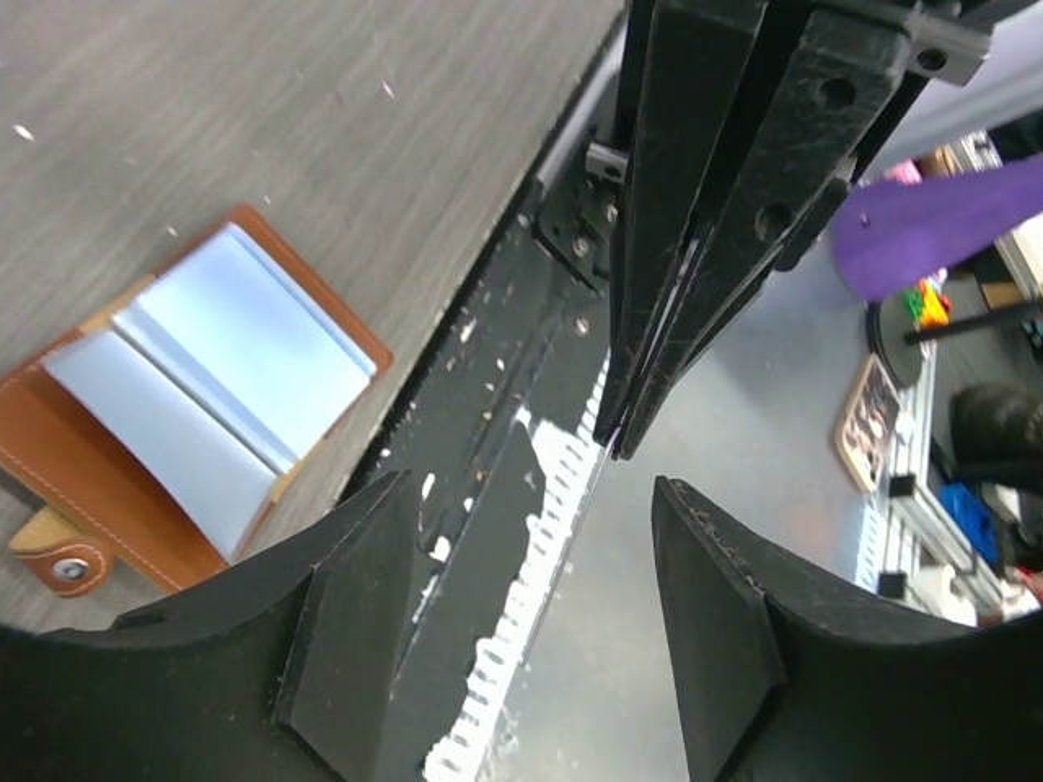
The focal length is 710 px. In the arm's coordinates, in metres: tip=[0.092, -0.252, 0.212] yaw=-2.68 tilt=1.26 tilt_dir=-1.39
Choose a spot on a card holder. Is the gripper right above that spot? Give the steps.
Card holder: at (23, 419)
Spot straight below the gripper: (222, 537)
Offset right in the picture ≈ -0.077 m
Offset up in the picture ≈ 0.033 m
Picture right, in the arm's axes = (cos(yaw), sin(yaw)) = (cos(-2.68), sin(-2.68)) = (-0.895, -0.445)
Picture up, in the arm's axes = (-sin(yaw), cos(yaw)) = (0.445, -0.895)
Move = offset right · picture right + offset up · picture up = -0.077 · (-0.895, -0.445) + 0.033 · (0.445, -0.895) = (0.084, 0.005) m
Goal = tip + move = (0.092, -0.252) + (0.084, 0.005) = (0.176, -0.247) m
Distance to move = √(0.084² + 0.005²) = 0.084 m
Lined up (within 0.02 m)? 0.084 ≥ 0.02, so no
